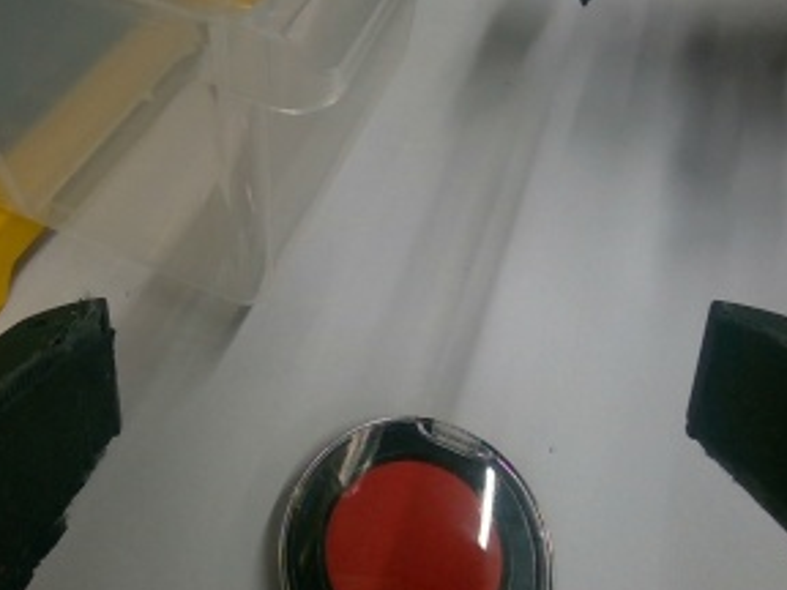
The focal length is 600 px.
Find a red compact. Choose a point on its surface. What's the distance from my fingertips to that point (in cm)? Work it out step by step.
Where the fingertips would meet: at (400, 321), depth ~ 11.4 cm
Red compact: at (411, 531), depth ~ 13.8 cm
Ahead = object depth - fingertip depth = 13.8 - 11.4 = 2.4 cm
Right of the fingertips ~ 0.5 cm
Down from the fingertips ~ 5.1 cm
Total distance = sqrt(ahead**2 + right**2 + down**2) = sqrt(2.4**2 + 0.5**2 + 5.1**2) = 5.7 cm
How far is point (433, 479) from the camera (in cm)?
14.4
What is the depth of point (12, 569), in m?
0.063
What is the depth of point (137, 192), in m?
0.130
